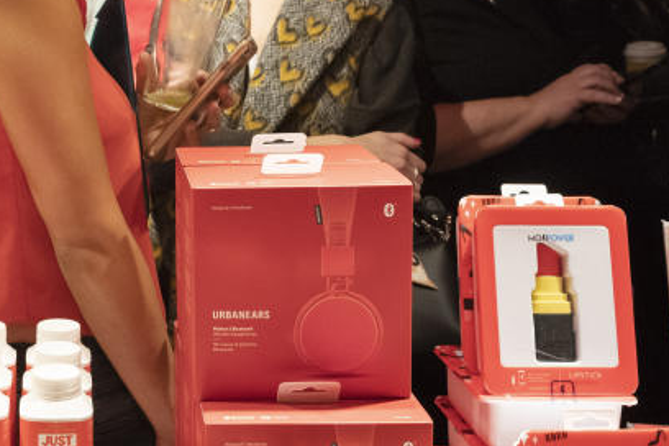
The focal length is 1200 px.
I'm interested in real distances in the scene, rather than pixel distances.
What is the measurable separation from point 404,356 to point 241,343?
0.18m

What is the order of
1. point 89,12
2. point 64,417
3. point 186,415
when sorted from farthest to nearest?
point 89,12
point 186,415
point 64,417

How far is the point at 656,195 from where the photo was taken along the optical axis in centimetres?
265

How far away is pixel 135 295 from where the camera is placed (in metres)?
1.74

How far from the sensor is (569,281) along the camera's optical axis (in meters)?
1.54

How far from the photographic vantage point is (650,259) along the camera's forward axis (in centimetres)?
247

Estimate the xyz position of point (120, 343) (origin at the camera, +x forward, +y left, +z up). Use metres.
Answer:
(1.77, 0.32, -0.18)

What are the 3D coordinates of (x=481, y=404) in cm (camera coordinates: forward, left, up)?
(153, -18, -22)

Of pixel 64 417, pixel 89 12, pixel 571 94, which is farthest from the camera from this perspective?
pixel 571 94

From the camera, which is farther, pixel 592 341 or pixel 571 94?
pixel 571 94

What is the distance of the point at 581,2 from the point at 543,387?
1309 mm

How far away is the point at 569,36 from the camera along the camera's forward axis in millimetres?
2583

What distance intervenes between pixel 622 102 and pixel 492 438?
1304 mm

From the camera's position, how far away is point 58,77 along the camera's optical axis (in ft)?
5.30

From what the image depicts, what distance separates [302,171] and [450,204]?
1153 mm

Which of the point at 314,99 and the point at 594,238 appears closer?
the point at 594,238

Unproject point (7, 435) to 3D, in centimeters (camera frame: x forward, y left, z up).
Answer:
(129, 35, -23)

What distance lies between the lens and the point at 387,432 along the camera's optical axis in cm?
131

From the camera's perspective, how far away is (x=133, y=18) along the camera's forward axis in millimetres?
2311

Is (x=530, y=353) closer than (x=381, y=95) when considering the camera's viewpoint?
Yes

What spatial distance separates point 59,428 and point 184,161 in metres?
0.39

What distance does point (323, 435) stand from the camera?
130cm

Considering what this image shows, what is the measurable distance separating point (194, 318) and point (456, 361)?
465 millimetres
